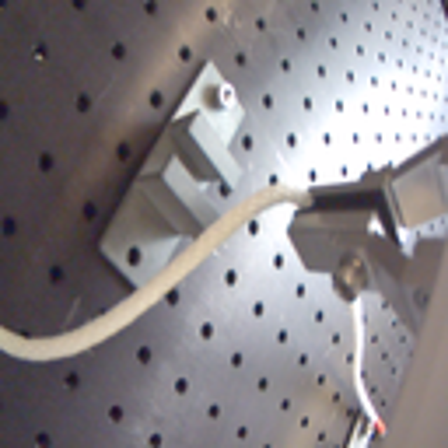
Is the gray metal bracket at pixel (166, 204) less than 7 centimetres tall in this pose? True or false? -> True.
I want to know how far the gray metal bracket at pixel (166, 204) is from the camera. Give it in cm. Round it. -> 15 centimetres.
